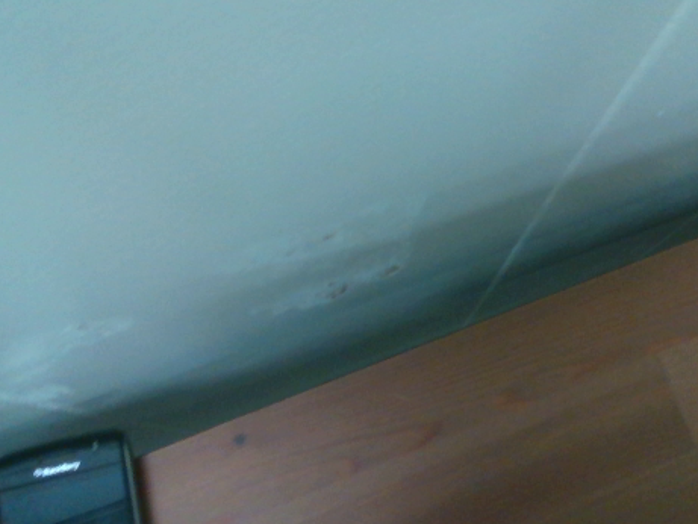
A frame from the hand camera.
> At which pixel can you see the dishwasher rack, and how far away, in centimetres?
Can't see any dishwasher rack
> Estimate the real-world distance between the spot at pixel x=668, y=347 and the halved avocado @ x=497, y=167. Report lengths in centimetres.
Halved avocado not visible
> Is the phone at less than 22cm from the camera? Reply YES or NO.
NO
